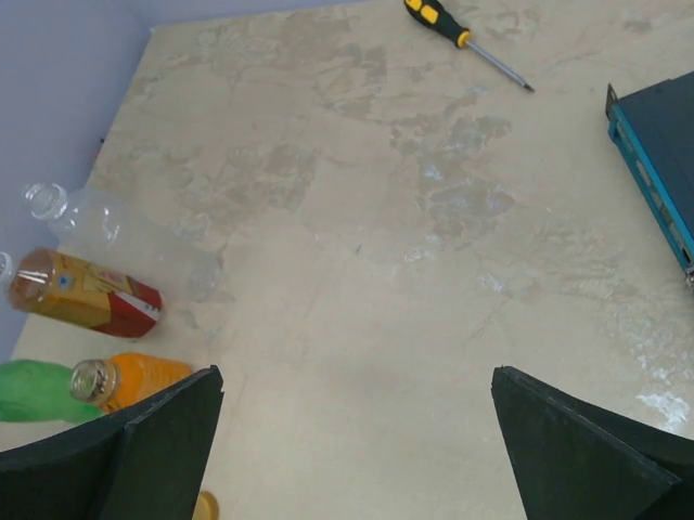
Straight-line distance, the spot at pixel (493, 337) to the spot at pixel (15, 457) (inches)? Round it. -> 15in.
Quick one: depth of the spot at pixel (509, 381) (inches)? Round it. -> 5in.
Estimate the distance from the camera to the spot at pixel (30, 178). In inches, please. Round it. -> 27in.
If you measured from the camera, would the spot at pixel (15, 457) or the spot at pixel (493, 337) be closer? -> The spot at pixel (15, 457).
